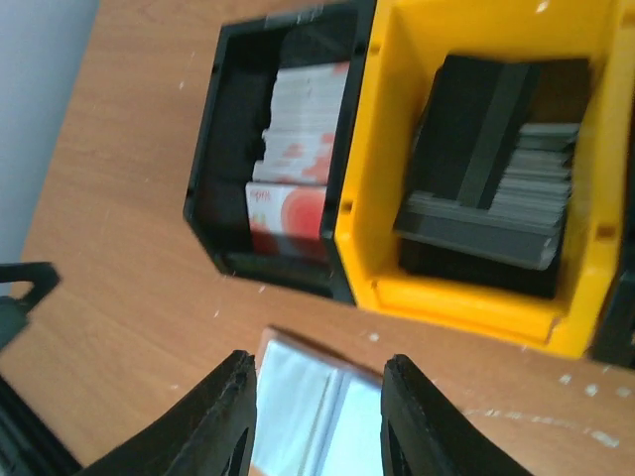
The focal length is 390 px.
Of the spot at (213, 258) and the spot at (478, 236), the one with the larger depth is the spot at (213, 258).
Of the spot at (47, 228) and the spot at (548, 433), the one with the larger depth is the spot at (47, 228).
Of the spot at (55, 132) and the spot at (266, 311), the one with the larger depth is the spot at (55, 132).
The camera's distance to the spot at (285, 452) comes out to 28.1 centimeters.
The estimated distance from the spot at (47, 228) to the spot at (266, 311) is 37.4 centimeters.
